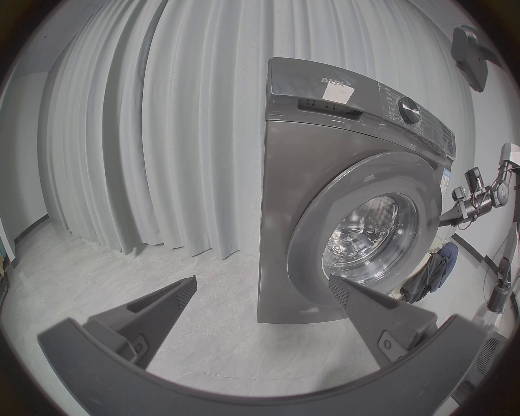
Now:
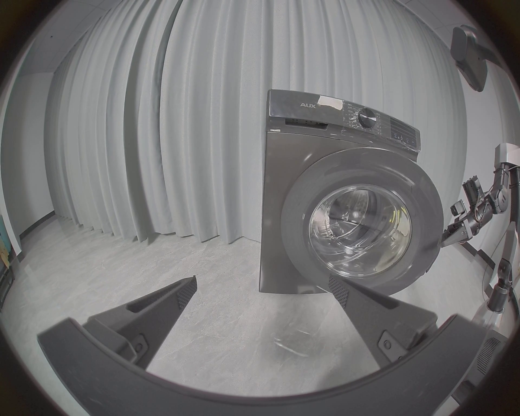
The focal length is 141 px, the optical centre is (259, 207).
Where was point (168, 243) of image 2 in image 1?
[156, 256]
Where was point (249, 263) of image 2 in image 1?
[245, 284]
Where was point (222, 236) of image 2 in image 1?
[215, 250]
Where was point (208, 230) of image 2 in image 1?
[199, 242]
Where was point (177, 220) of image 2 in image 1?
[164, 230]
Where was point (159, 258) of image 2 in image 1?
[146, 274]
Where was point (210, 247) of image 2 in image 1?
[202, 262]
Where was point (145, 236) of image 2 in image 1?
[131, 247]
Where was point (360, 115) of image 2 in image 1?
[401, 106]
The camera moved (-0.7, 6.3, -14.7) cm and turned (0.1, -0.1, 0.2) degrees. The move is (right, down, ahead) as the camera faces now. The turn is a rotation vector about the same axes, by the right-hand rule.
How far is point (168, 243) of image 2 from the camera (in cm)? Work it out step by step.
Match in image 1: (156, 256)
Lens distortion: too large to triangulate
Depth by eye ≈ 96.2 cm
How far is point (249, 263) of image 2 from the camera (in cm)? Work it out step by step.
Match in image 1: (245, 284)
Lens distortion: too large to triangulate
Depth by eye ≈ 85.2 cm
